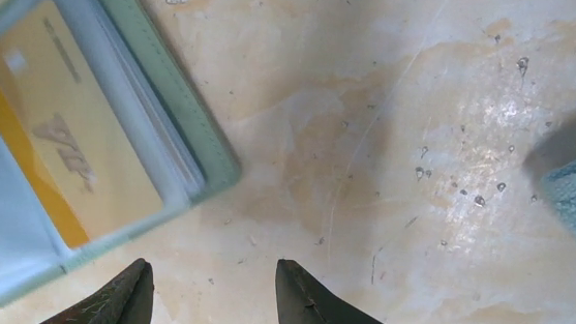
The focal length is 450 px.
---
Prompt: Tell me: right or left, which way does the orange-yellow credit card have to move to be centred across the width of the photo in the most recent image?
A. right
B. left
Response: A

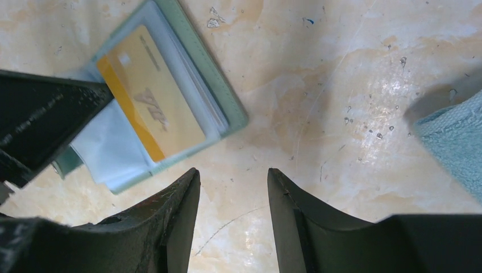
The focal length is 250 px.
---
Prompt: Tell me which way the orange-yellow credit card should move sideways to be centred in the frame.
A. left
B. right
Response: B

